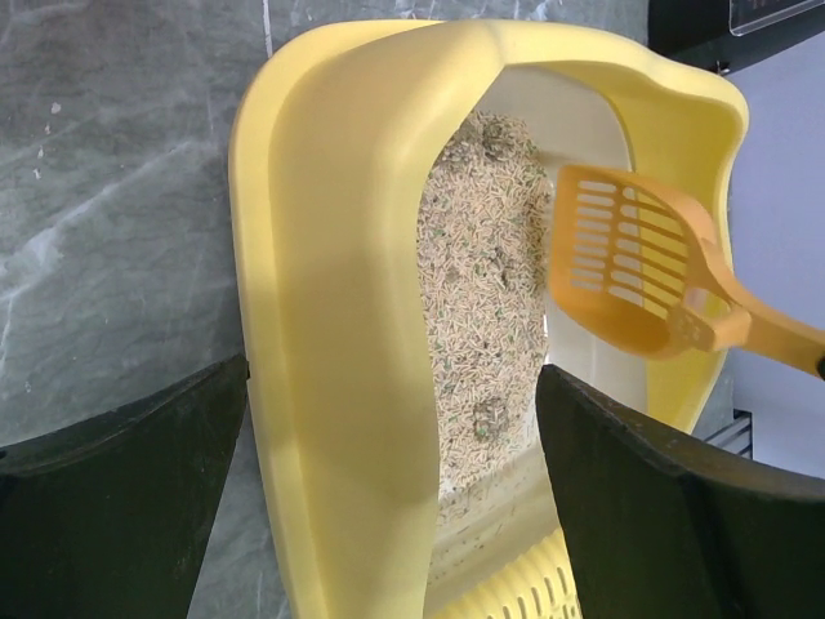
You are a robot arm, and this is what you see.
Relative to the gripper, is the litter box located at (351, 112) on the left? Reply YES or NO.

YES

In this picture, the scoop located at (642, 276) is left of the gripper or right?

right

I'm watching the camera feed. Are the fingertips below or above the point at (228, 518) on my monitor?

above

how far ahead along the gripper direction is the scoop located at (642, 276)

roughly 11.7 centimetres

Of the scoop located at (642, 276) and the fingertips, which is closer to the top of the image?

the scoop located at (642, 276)

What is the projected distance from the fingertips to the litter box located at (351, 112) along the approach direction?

roughly 6.9 centimetres

